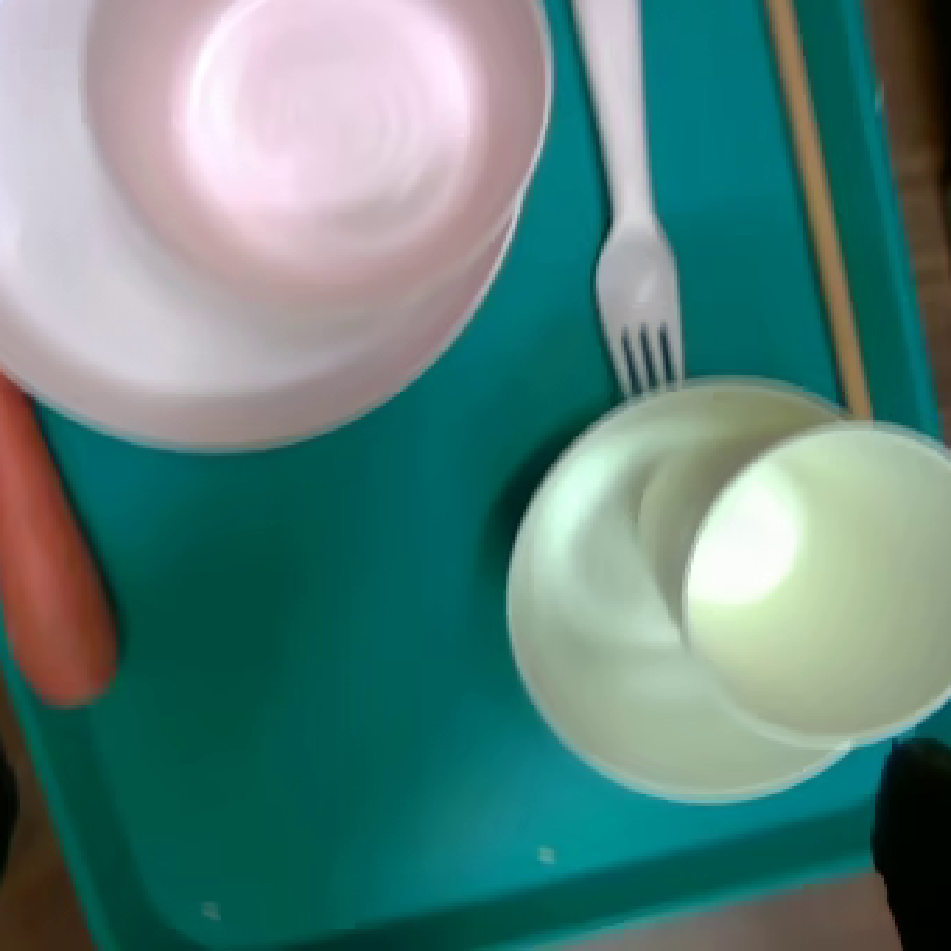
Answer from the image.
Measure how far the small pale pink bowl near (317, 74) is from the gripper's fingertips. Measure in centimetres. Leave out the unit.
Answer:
23.0
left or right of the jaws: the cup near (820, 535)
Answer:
right
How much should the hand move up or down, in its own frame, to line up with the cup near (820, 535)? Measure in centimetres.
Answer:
7.5 down
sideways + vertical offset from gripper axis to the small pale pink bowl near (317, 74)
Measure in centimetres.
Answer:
3.9 left / 5.4 up
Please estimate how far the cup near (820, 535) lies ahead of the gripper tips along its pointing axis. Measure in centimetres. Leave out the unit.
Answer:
16.9
